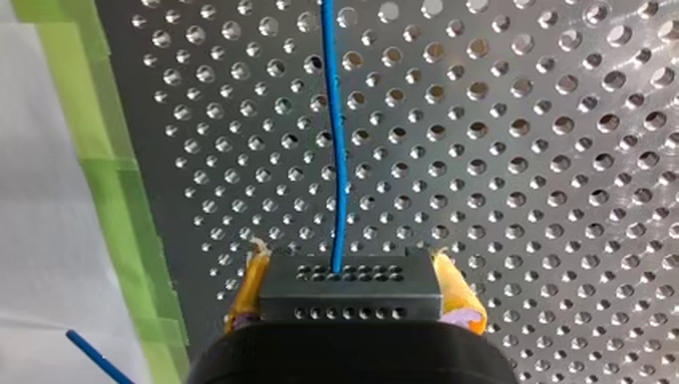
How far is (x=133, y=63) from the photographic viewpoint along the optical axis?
0.264 metres

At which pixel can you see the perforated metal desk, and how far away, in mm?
[519, 160], 252 mm

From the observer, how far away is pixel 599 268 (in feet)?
0.885

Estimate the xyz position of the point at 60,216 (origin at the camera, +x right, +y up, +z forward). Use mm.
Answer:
(-194, -8, 333)

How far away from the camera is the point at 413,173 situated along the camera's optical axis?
0.263m

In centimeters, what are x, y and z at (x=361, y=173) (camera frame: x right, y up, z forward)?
(1.1, 1.8, 27.2)

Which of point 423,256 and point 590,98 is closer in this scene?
point 423,256

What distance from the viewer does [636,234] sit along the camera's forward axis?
258 mm

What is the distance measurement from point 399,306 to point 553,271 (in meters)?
0.204

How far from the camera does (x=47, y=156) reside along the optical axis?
30.9 centimetres

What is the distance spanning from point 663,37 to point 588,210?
89mm

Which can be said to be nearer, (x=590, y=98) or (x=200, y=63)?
(x=590, y=98)

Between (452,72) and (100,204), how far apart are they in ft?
0.771

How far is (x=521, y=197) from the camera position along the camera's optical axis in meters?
0.260

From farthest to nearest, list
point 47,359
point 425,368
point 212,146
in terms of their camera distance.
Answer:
point 47,359 > point 212,146 > point 425,368

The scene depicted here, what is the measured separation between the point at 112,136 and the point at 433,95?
0.620 ft

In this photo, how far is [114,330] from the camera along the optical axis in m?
0.379

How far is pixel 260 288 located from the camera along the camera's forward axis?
4.43 inches
